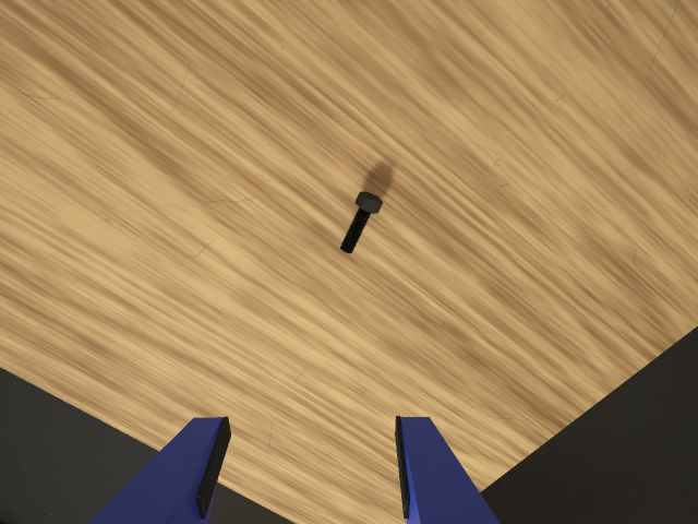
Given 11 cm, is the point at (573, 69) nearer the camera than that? nope
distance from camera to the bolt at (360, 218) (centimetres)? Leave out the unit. 24.4
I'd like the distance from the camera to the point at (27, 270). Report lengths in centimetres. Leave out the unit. 26.8
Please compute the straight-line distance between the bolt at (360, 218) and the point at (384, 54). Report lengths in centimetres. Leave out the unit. 8.4
